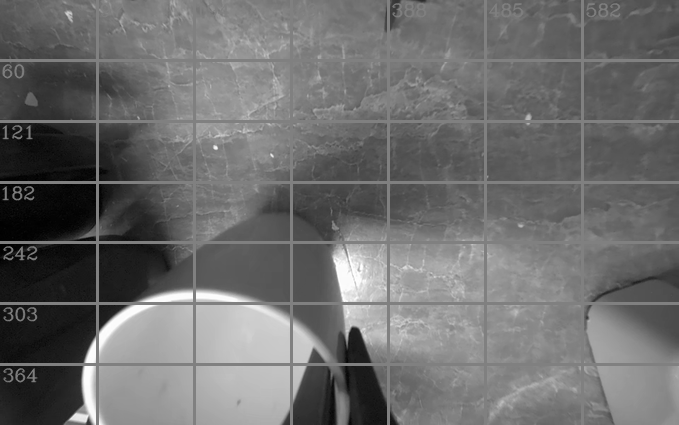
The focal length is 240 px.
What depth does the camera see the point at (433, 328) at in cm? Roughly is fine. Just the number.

18

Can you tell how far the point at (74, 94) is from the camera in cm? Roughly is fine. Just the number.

16

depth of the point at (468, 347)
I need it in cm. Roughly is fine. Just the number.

18

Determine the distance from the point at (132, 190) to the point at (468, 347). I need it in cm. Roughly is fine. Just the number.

27

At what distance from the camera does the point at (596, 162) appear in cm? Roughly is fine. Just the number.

15

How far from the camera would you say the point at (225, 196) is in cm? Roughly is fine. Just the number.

17

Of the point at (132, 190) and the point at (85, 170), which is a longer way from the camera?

point at (132, 190)

